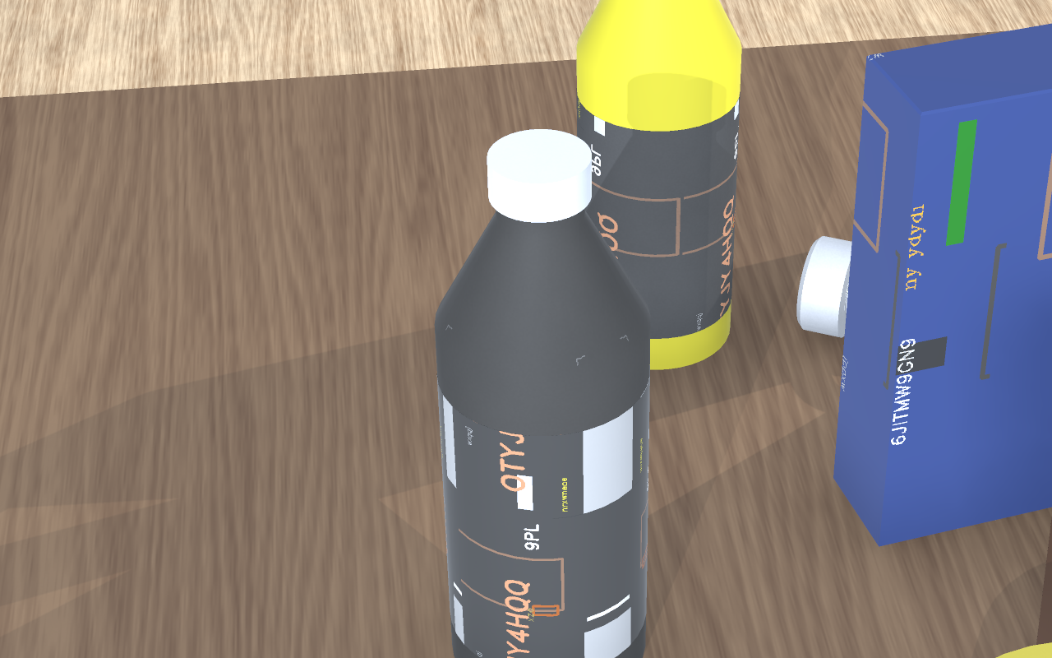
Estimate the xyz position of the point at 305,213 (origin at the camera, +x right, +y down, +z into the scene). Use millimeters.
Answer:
(-96, -50, 959)

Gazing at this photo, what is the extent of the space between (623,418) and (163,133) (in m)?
0.426

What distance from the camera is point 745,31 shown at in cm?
269.7

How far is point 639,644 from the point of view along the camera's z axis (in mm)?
725

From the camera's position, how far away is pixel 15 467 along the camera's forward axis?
82.1 cm

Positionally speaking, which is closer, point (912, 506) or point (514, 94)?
point (912, 506)

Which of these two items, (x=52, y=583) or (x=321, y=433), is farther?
(x=321, y=433)

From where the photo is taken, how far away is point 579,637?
2.291 feet

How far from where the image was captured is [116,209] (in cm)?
96.5

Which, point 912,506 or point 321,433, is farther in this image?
point 321,433

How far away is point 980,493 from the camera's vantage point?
772 mm

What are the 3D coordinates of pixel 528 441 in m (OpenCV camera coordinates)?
(0.001, 0.033, 0.650)

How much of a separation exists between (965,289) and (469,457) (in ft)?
0.575

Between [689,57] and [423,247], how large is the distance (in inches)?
7.46

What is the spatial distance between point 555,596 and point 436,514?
0.117 meters

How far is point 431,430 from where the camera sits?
2.736 feet

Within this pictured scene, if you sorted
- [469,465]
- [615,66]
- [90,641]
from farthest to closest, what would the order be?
[615,66] → [90,641] → [469,465]

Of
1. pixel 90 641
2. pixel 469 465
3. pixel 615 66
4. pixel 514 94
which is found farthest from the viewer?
pixel 514 94

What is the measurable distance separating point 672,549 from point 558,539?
0.113 meters

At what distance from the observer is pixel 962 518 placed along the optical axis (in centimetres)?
77.7

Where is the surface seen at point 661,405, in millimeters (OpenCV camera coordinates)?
(52, 29, 844)

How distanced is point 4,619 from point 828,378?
323 mm

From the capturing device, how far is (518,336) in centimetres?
63.7
